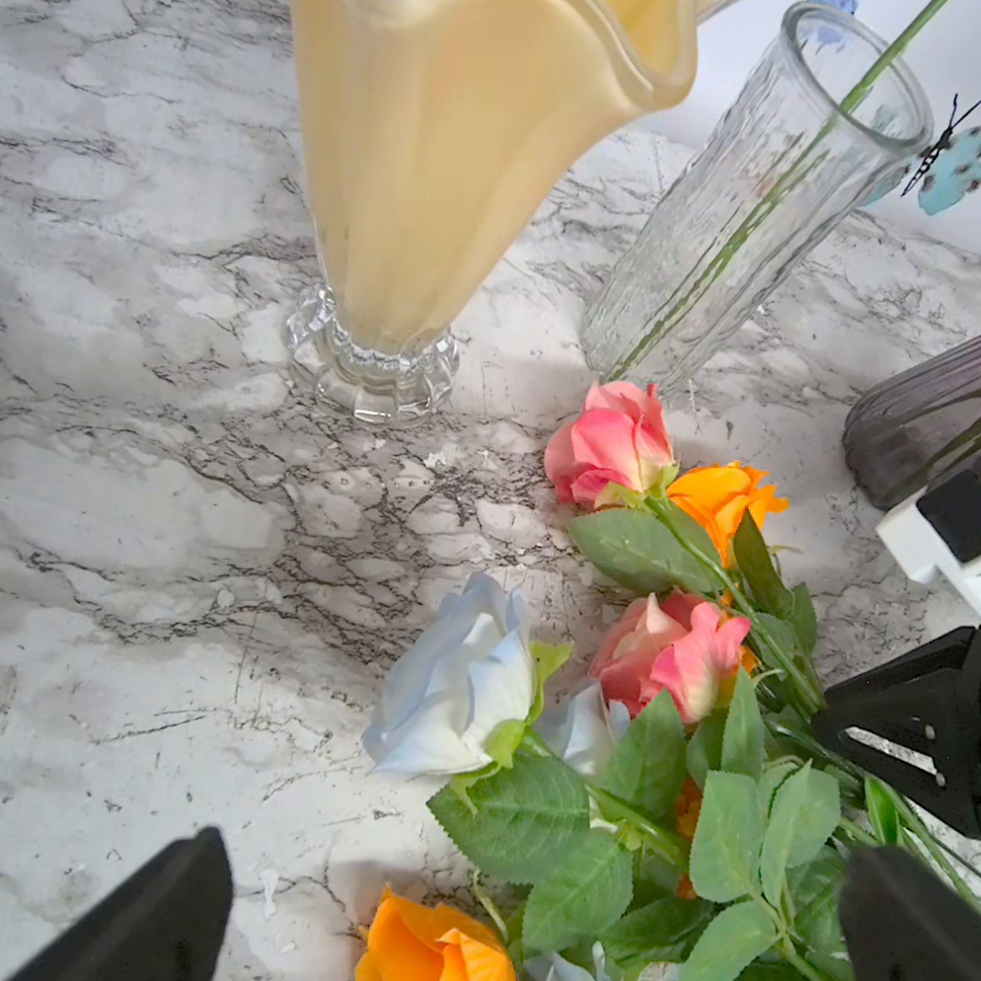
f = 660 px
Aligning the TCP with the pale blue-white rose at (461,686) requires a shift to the left.
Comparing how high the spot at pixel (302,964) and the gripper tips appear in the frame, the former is lower.
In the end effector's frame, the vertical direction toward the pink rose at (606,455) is down.
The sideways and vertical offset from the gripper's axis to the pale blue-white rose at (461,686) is 0.023 metres to the left and 0.059 metres down.
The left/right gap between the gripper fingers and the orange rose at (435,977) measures 0.034 metres to the left.
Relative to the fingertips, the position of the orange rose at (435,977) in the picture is lower.
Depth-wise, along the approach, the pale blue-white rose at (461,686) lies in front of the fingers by 0.103 metres.
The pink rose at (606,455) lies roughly 0.226 metres from the fingertips.
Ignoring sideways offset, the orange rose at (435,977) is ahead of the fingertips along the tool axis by 0.074 metres.
